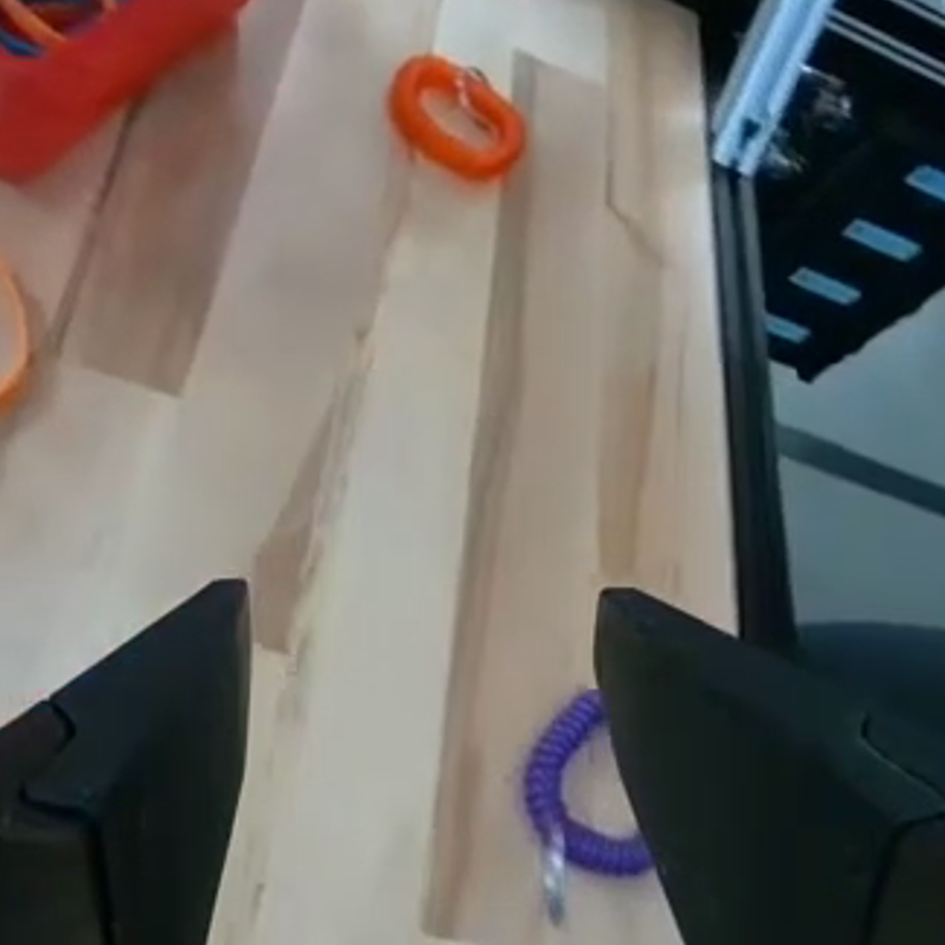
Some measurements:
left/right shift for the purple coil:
2.2 inches right
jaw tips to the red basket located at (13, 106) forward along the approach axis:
6.4 inches
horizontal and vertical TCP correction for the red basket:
3.7 inches left, 2.5 inches up
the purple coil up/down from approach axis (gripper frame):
4.5 inches down
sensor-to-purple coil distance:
9.3 inches
